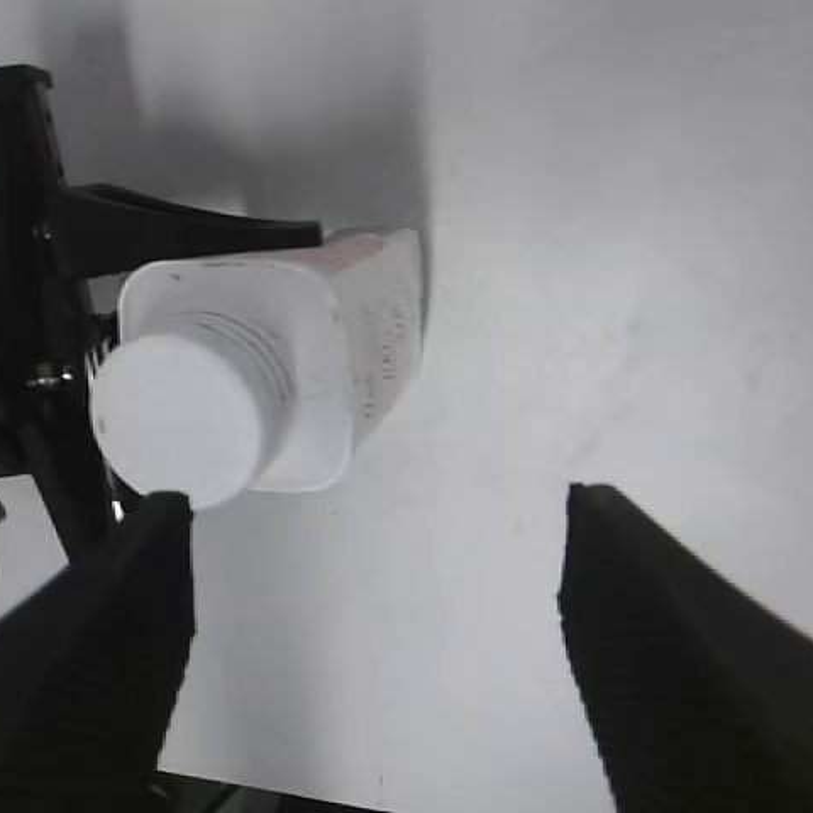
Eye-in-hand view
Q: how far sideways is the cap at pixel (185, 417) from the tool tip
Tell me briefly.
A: It comes to 3.9 centimeters left.
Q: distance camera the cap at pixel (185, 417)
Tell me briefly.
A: It's roughly 17.0 centimeters from the lens.
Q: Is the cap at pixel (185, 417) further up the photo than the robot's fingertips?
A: Yes.
